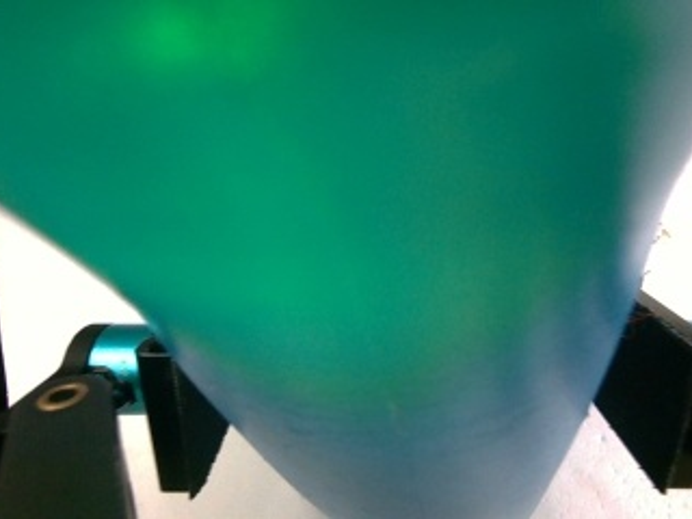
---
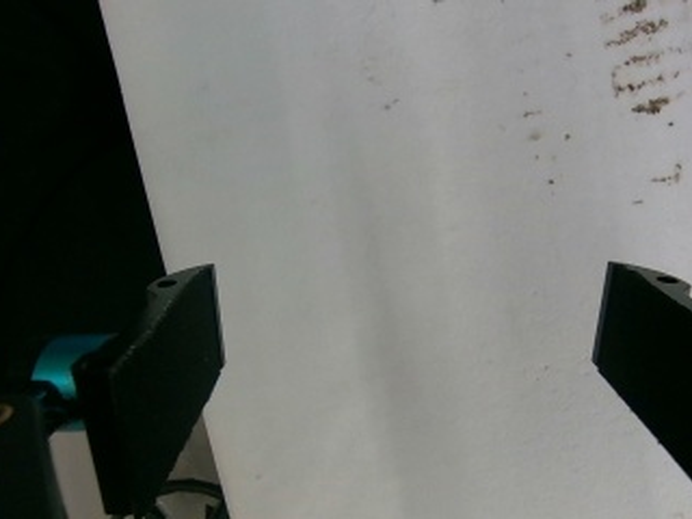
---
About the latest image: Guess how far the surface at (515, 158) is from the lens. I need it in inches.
8.5

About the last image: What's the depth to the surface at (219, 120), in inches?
8.8

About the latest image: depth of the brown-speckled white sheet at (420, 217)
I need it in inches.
8.7

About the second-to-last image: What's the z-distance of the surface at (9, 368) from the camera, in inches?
7.7

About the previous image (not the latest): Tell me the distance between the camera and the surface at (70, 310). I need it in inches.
8.2

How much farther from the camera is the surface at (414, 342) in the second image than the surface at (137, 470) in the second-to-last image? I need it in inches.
2.5

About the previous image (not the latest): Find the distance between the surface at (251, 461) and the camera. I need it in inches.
6.1

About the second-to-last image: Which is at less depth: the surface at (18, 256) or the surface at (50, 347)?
surface at (50, 347)

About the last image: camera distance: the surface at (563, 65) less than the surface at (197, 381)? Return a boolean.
False

